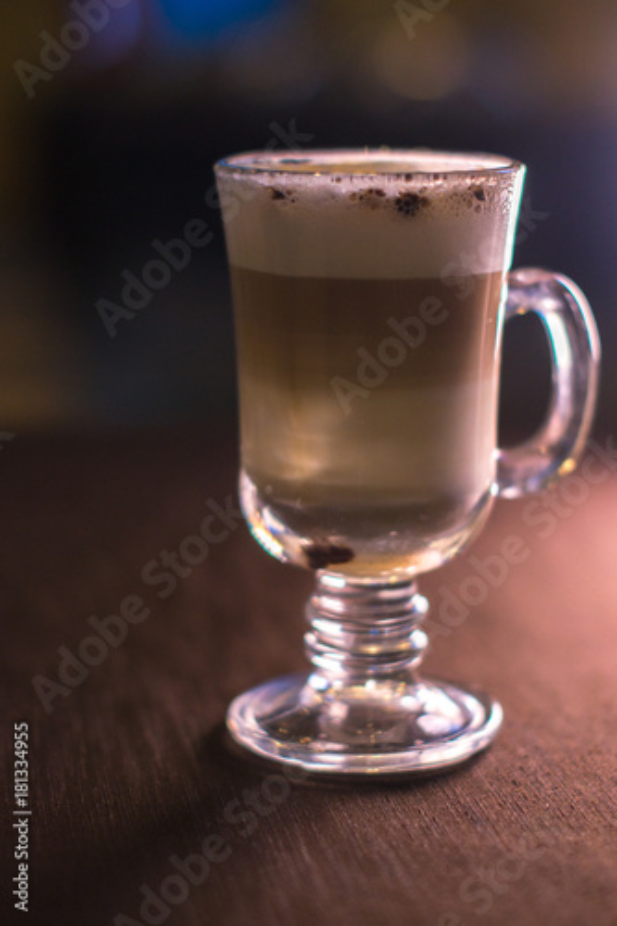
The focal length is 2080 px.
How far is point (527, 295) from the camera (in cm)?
51.7
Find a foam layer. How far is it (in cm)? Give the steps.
Location: (369, 213)
Opposite edges: (225, 213), (514, 213)
Size in the image = 514 - 225 = 289 px
Actual size: about 6.7 cm
Distance from the camera = focal length * actual size / size in the image = 2080 * 6.7 / 289 = 48.2 cm
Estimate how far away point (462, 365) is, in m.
0.493
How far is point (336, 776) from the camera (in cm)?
48.2
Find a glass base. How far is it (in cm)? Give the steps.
Location: (364, 725)
Opposite edges: (228, 721), (499, 726)
Size in the image = sqrt((499 - 228)^2 + (726 - 721)^2) = 271 px
Actual size: about 6.6 cm
Distance from the camera = focal length * actual size / size in the image = 2080 * 6.6 / 271 = 50.7 cm
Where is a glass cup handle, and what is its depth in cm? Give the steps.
Location: (566, 382)
Opposite edges: (541, 488), (564, 276)
Size in the image = sqrt((564 - 541)^2 + (488 - 276)^2) = 213 px
Actual size: about 5.3 cm
Distance from the camera = focal length * actual size / size in the image = 2080 * 5.3 / 213 = 51.8 cm
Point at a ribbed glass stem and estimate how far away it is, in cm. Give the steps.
Location: (364, 628)
Opposite edges: (306, 634), (419, 623)
Size in the image = sqrt((419 - 306)^2 + (634 - 623)^2) = 114 px
Actual size: about 2.8 cm
Distance from the camera = focal length * actual size / size in the image = 2080 * 2.8 / 114 = 51.1 cm
